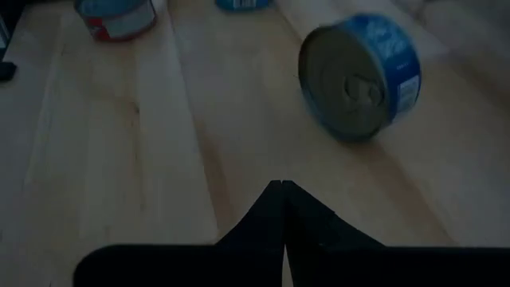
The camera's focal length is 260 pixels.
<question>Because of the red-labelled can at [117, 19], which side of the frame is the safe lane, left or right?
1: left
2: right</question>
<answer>2</answer>
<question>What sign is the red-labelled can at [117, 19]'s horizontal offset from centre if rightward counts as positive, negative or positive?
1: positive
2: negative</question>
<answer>2</answer>
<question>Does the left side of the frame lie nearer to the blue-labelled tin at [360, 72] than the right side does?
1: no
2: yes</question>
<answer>1</answer>
